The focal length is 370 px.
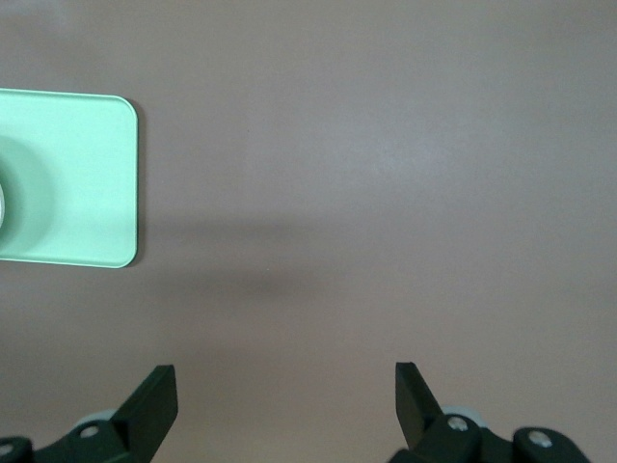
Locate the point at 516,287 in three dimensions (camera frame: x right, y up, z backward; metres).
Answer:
(0.322, -0.086, -0.581)

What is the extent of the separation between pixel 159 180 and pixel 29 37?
285 mm

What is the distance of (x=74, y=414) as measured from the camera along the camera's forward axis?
2.114ft

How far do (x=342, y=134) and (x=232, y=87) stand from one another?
0.588ft

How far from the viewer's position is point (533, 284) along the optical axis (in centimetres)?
57.9

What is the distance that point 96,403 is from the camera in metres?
0.640

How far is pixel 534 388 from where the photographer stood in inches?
23.74

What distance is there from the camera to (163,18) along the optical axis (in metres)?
0.547

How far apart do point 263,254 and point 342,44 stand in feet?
1.098

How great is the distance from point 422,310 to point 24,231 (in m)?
0.652

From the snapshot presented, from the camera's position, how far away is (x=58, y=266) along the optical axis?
60.8 centimetres

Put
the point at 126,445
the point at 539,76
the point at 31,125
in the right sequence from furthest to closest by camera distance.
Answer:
the point at 31,125, the point at 539,76, the point at 126,445

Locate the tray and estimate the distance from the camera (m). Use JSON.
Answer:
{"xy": [87, 183], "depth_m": 0.582}

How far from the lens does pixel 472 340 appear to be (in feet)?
1.956

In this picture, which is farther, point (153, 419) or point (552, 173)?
point (552, 173)

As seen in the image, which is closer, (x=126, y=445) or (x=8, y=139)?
(x=126, y=445)

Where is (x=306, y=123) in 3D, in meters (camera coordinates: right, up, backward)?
(-0.007, 0.164, -0.560)

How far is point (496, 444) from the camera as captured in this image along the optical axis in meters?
0.102
